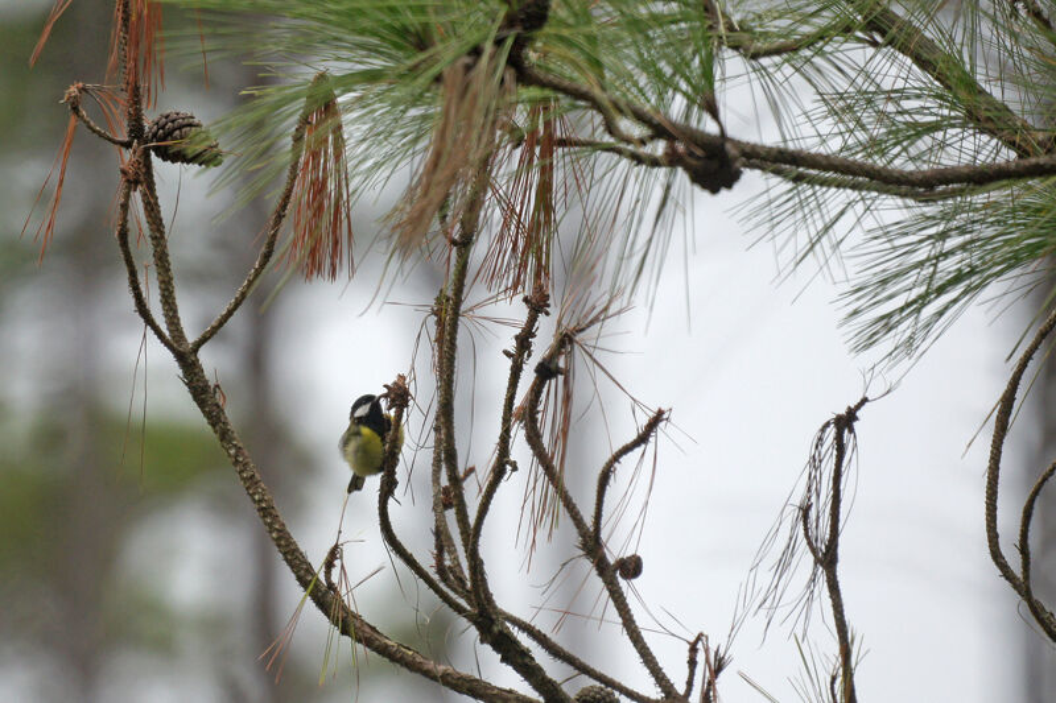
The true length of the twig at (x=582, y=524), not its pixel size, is 0.3 m.
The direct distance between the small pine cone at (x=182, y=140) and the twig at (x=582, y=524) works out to 0.5 m.
